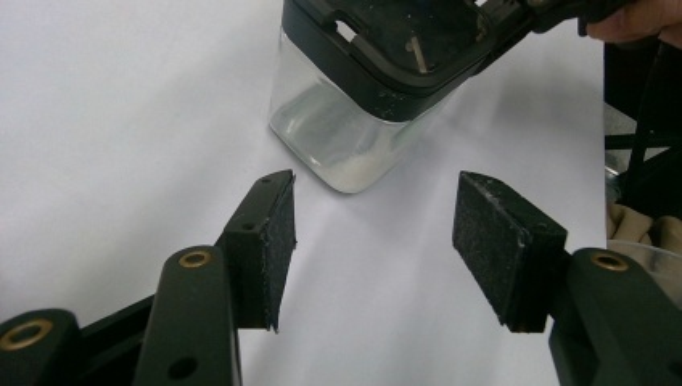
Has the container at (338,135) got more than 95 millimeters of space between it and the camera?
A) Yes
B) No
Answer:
A
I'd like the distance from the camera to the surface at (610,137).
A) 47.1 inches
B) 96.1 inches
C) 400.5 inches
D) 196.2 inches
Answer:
A
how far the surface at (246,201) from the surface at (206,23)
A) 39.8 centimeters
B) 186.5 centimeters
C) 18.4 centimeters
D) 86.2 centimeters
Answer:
C
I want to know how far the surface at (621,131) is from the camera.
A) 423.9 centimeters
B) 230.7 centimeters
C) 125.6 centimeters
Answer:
C
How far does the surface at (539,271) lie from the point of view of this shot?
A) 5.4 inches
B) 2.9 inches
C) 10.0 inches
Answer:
B
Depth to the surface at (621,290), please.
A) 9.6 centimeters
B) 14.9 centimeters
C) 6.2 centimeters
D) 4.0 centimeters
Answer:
C
